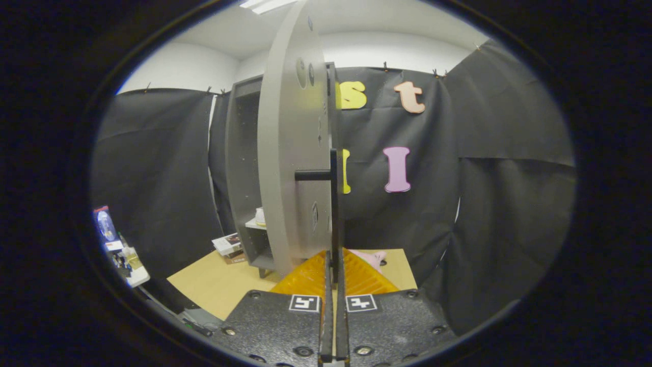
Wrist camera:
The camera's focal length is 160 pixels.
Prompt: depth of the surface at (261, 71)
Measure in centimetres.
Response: 102

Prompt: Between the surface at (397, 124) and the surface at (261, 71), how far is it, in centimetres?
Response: 129

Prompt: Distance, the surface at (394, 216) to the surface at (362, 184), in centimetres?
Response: 33

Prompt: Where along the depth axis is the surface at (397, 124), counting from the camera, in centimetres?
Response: 91

